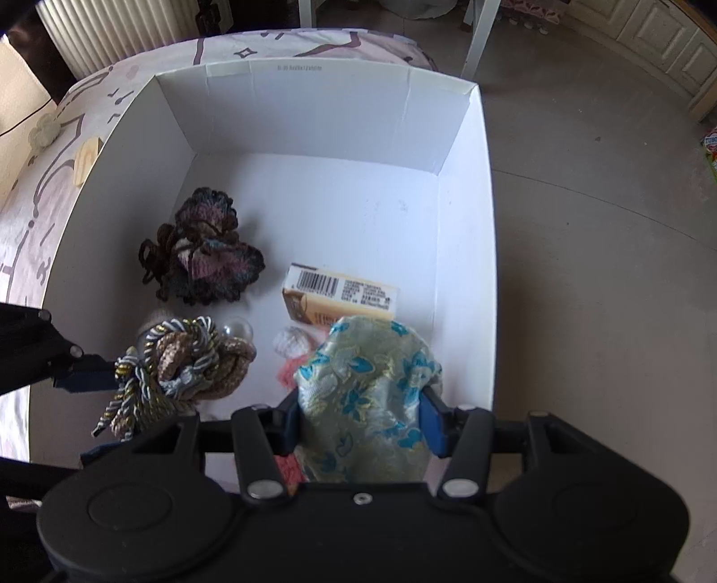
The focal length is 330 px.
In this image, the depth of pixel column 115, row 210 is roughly 193 mm.
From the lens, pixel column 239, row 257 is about 225 mm away.
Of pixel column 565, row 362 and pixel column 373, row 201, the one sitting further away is pixel column 565, row 362.
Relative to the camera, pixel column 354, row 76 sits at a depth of 192 mm.
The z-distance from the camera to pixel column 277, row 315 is 242 mm.
